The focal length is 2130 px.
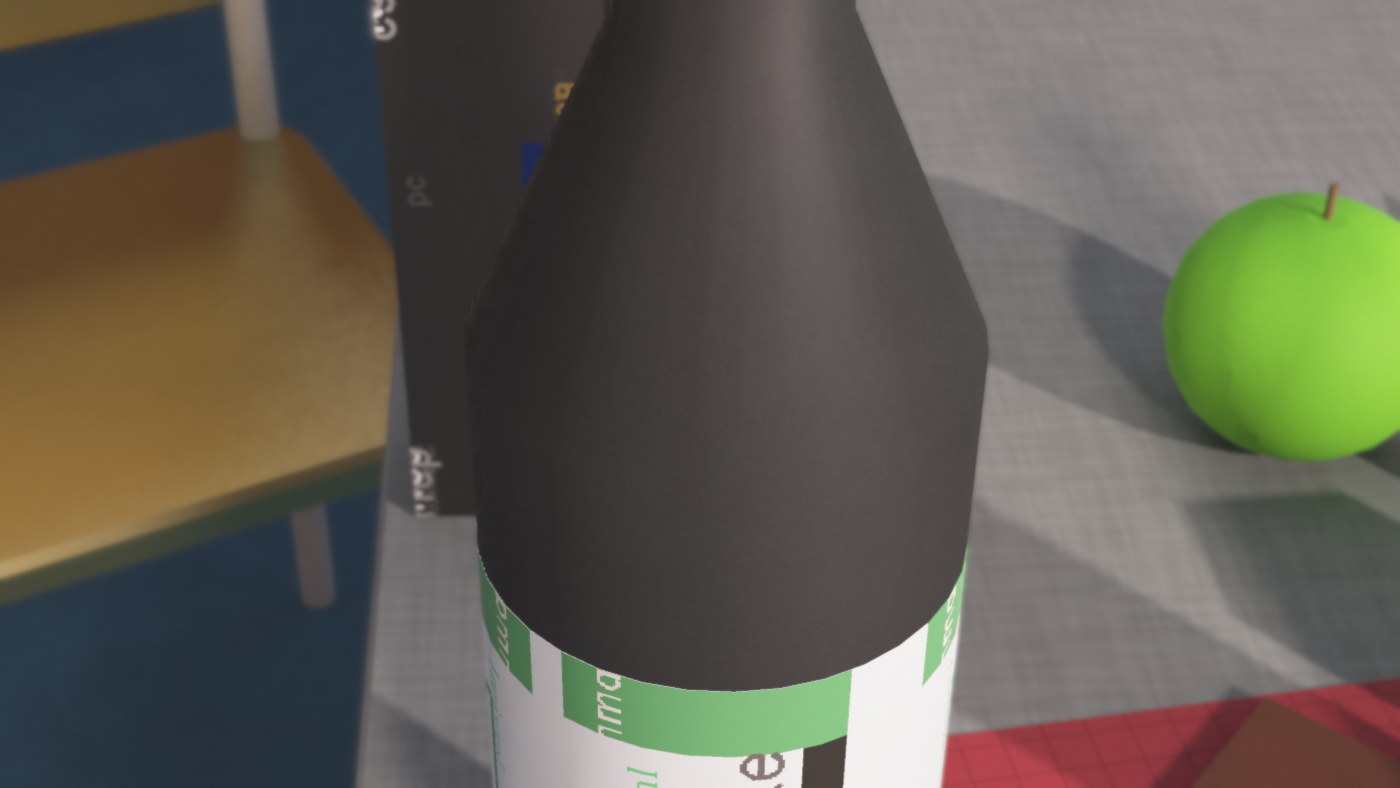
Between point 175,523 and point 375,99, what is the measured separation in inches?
55.53

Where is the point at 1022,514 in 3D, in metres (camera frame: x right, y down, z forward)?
(0.086, 0.032, 0.569)

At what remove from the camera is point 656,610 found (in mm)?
293

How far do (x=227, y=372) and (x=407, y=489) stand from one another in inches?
31.03

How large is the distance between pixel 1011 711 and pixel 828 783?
0.662ft

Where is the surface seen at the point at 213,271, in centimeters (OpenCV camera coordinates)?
(-32.4, -8.2, 142.3)

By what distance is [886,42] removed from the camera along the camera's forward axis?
0.788 meters

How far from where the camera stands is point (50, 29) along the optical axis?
145.3cm

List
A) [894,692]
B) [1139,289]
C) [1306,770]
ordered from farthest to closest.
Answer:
1. [1139,289]
2. [1306,770]
3. [894,692]

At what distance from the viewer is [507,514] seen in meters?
0.302

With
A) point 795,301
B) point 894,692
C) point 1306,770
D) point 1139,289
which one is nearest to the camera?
point 795,301

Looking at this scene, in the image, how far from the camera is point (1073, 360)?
62.7cm

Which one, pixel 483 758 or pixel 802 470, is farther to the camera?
pixel 483 758

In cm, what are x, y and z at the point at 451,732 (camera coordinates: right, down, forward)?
(-5.8, 8.0, 50.2)

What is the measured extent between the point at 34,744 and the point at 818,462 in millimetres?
1549

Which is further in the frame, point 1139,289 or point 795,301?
point 1139,289

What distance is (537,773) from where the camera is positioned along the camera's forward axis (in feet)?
1.076

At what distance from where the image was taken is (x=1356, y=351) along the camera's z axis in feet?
1.788

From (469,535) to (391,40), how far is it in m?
0.141

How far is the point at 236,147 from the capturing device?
155.6 centimetres

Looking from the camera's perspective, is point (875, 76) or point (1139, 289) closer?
point (875, 76)

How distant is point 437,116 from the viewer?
49.3cm

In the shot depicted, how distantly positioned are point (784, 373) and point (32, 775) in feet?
5.019
